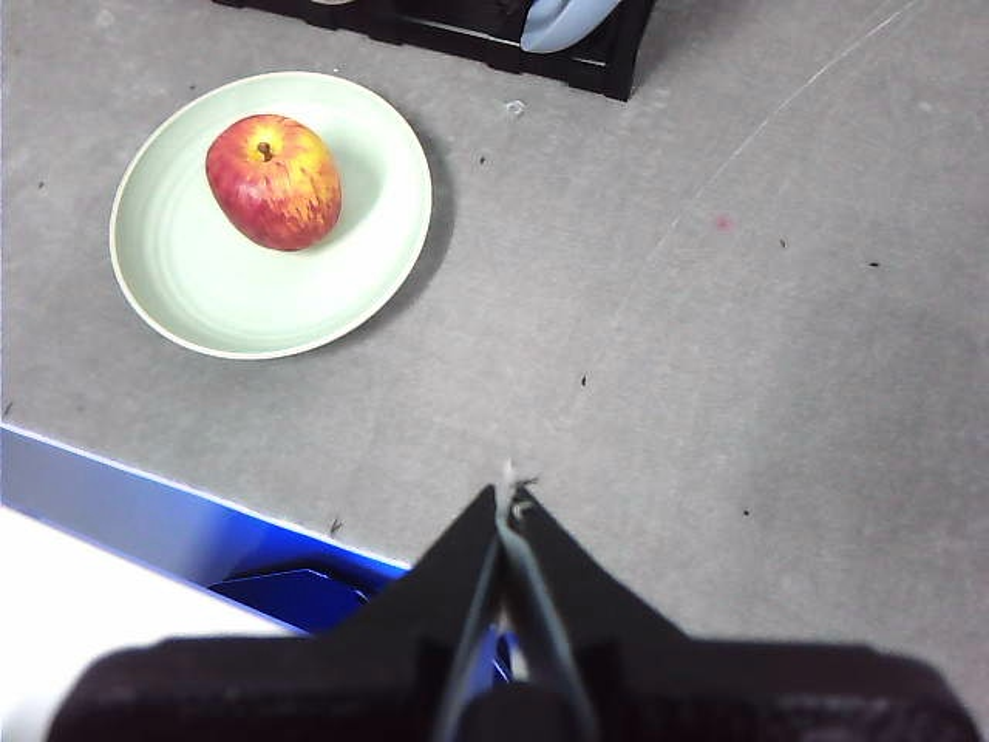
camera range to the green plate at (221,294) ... 16.9 inches
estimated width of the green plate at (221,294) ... 7.8 inches
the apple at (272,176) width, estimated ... 2.7 inches
